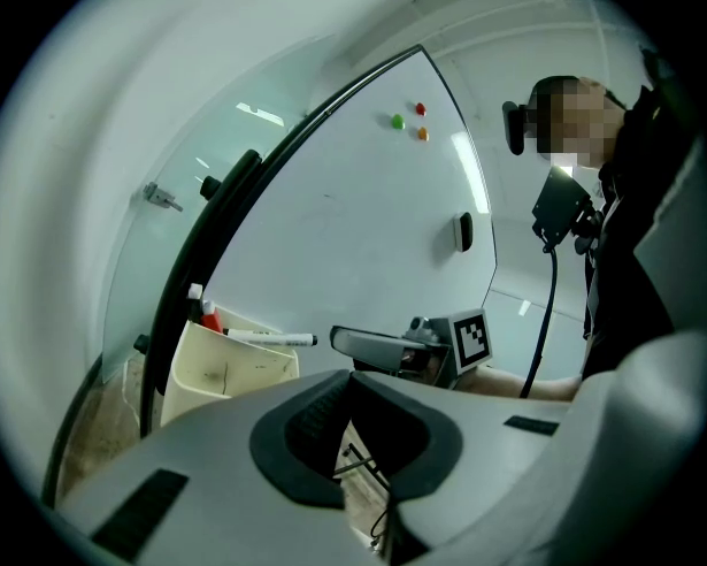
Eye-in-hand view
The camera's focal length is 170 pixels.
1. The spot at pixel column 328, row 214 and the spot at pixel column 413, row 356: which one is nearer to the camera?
Comparing the spot at pixel column 328, row 214 and the spot at pixel column 413, row 356, the smaller distance from the camera belongs to the spot at pixel column 413, row 356.
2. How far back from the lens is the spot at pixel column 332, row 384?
The camera sees the spot at pixel column 332, row 384 at a depth of 0.080 metres.
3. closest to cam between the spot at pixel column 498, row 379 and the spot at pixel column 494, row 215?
The spot at pixel column 498, row 379 and the spot at pixel column 494, row 215 differ in depth, and the closer of them is the spot at pixel column 498, row 379.
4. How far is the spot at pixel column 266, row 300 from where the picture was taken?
The distance between the lens and the spot at pixel column 266, row 300 is 0.204 metres.
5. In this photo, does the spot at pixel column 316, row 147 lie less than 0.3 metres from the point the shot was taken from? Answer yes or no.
yes
